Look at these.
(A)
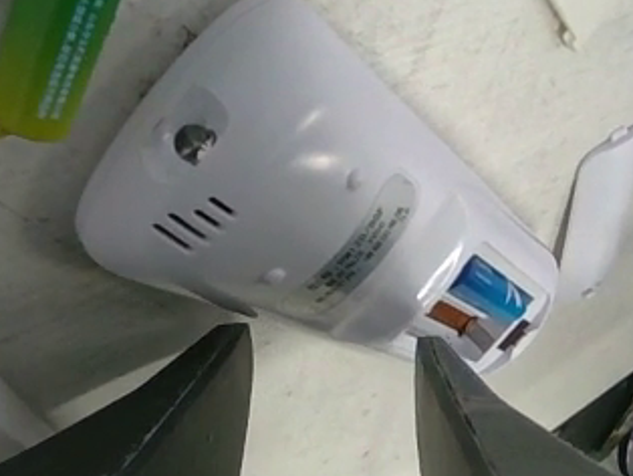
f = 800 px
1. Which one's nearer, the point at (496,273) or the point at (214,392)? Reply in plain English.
Should be the point at (214,392).
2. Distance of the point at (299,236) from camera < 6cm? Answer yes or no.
no
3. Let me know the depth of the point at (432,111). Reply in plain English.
It's 15.3cm away.
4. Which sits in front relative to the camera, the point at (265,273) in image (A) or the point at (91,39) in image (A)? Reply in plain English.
Pretty sure it's the point at (91,39) in image (A).
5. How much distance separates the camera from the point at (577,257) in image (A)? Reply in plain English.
I'd say 23.8cm.
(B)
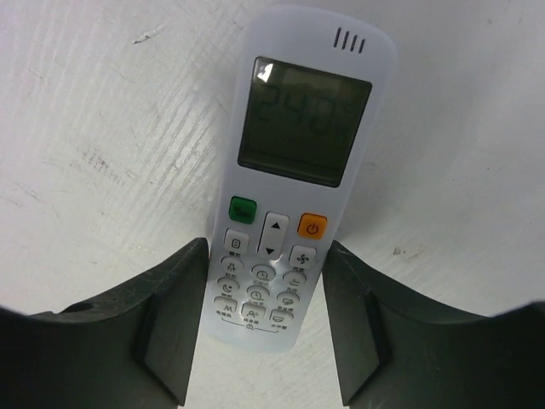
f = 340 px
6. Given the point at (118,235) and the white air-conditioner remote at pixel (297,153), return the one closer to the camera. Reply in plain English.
The white air-conditioner remote at pixel (297,153) is nearer.
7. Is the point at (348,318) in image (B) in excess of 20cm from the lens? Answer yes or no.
no
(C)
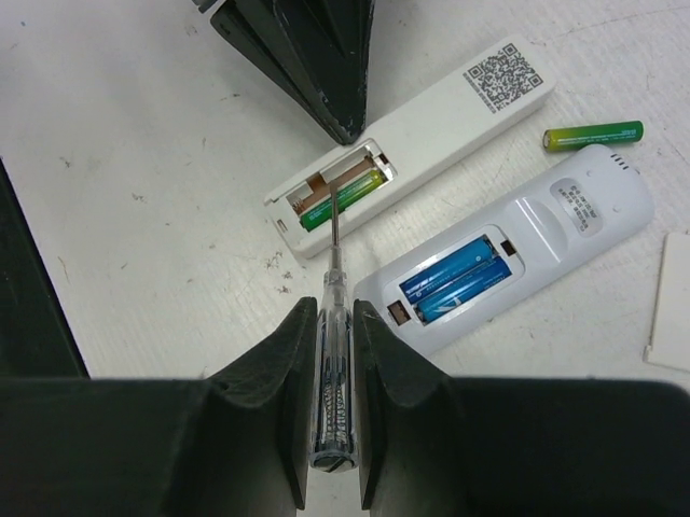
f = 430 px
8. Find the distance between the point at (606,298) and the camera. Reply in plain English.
Depth: 19.6cm.
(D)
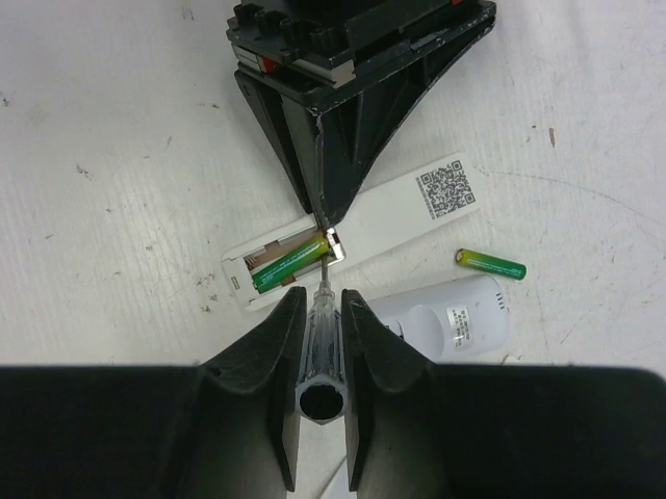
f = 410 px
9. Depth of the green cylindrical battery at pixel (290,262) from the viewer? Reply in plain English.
Close to 21.5cm.
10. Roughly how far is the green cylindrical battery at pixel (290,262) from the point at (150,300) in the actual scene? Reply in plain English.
I get 8.2cm.
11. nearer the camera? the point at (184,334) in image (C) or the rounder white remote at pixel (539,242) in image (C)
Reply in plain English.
Should be the rounder white remote at pixel (539,242) in image (C).
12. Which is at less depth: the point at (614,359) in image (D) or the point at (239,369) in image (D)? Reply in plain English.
The point at (239,369) in image (D) is in front.
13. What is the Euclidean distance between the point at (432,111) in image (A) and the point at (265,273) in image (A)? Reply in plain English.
About 5.3cm, straight-line.
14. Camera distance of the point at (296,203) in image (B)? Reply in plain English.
12.1cm.
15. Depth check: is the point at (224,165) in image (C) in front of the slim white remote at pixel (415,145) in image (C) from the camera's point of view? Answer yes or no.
no
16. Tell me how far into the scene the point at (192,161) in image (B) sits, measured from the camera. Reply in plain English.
13.8cm.
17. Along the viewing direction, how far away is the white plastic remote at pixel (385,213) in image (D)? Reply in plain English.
Somewhere near 22.3cm.
